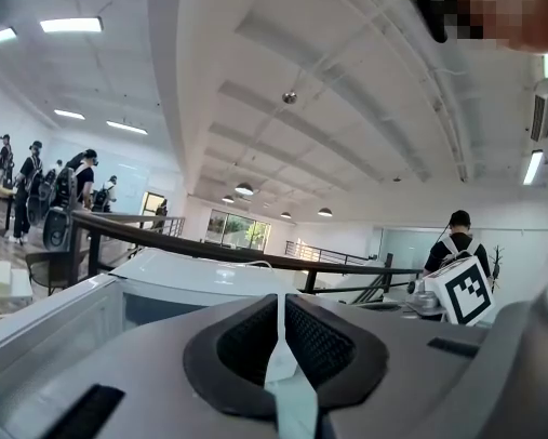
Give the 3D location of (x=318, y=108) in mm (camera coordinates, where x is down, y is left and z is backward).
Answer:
(-2236, -879, -2815)

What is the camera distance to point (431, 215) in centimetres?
353.2

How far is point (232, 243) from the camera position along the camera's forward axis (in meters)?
5.93

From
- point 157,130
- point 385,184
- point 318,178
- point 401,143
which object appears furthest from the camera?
point 318,178

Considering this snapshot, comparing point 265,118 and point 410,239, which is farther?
point 410,239

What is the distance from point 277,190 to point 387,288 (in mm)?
5566

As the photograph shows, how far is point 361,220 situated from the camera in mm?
5407

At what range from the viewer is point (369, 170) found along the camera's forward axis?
177.43 inches

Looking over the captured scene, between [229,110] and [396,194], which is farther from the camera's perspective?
[396,194]

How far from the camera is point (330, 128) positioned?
10.856 ft

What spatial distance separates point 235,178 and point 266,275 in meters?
6.29

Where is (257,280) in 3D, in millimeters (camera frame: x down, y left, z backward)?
(185, 50, -478)

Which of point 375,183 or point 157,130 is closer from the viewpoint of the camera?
point 157,130

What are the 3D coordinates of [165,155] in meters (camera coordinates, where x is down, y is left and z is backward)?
(-2.038, 3.493, -4.510)

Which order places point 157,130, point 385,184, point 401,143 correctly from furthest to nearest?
point 385,184 > point 157,130 > point 401,143

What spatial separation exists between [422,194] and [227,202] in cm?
670.0

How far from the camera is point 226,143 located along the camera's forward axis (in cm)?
469.9

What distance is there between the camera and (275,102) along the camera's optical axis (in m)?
2.91

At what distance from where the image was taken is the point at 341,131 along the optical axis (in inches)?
130.42

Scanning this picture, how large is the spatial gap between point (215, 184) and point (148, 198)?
2.61 meters

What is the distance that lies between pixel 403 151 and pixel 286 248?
4.92m

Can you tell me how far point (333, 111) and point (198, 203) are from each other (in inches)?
216.52

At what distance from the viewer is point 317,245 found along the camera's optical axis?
6.41 metres
